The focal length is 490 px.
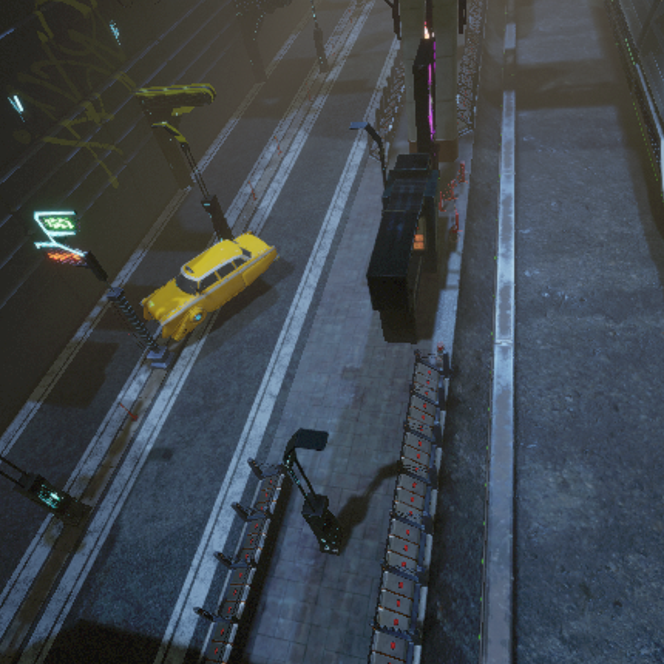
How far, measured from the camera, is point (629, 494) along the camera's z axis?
13.2 m

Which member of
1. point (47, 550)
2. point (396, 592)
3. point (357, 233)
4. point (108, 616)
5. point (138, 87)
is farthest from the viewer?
point (138, 87)

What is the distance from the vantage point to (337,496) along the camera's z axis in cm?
1357

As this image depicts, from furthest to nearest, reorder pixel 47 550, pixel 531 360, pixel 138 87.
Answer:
pixel 138 87, pixel 531 360, pixel 47 550

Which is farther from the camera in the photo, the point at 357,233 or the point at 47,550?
the point at 357,233

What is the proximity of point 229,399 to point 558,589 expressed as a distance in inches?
423

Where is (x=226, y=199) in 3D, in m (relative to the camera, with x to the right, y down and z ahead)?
(-5.15, -6.49, 24.33)

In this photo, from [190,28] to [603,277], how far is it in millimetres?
23506

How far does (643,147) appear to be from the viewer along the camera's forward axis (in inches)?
898

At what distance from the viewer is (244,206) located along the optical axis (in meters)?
23.7

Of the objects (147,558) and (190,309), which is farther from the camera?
(190,309)

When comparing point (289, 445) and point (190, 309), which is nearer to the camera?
point (289, 445)

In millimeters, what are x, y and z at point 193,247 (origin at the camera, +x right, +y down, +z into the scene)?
(-6141, -3775, 22239)

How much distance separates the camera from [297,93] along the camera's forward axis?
3092 centimetres

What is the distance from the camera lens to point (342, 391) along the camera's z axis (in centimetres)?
1577

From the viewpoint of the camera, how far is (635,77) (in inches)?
885

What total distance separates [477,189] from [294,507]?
53.0 feet

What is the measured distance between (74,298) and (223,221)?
261 inches

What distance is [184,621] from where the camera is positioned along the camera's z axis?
40.3 ft

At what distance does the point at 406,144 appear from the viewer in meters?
24.7

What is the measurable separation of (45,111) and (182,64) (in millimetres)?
9615

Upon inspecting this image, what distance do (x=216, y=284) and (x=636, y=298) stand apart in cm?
1498

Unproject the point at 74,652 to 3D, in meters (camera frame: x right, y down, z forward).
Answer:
(-6.23, 7.78, 12.31)
